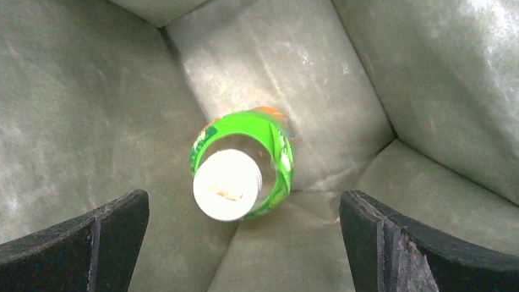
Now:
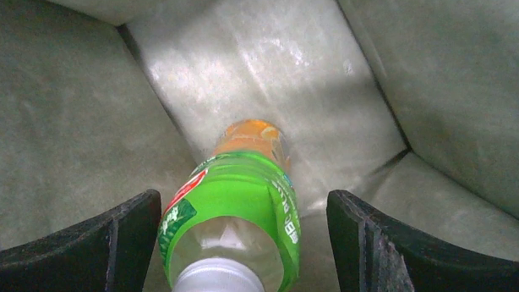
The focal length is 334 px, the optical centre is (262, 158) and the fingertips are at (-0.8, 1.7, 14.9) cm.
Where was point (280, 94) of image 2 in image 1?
[289, 88]
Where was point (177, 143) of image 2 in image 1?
[202, 121]
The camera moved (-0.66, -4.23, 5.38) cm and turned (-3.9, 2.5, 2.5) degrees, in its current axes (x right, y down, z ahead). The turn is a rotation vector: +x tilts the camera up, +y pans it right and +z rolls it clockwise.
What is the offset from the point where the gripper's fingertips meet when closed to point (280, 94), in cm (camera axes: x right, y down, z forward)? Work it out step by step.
In image 1: (289, 88)
Lens distortion: small
Corrected for the turn = (289, 88) rotated by (3.9, -2.5, -2.5) degrees = (271, 63)
Parallax in y = 63 - 94 = -31 px
Pixels from centre = 63 - 158 = -95 px
Depth = (focal length * move down - pixels from centre * move ahead) / parallax = (334 * (-4.23) - (-95) * 5.38) / (-31) = (-1412.82 - (-511.1)) / (-31) = -901.72 / (-31) = 29.1 cm
Right of the camera = (x - centre x) * depth / focal length = (280 - 262) * 29.1 / 334 = 1.6 cm
Down from the camera = (y - centre y) * depth / focal length = (94 - 158) * 29.1 / 334 = -5.6 cm
From the fingertips = (right, down, depth) - fingertips = (1.6, -5.6, 29.1) - (-0.8, 1.7, 14.9) = (2.4, -7.3, 14.2) cm
Between the fingers? no
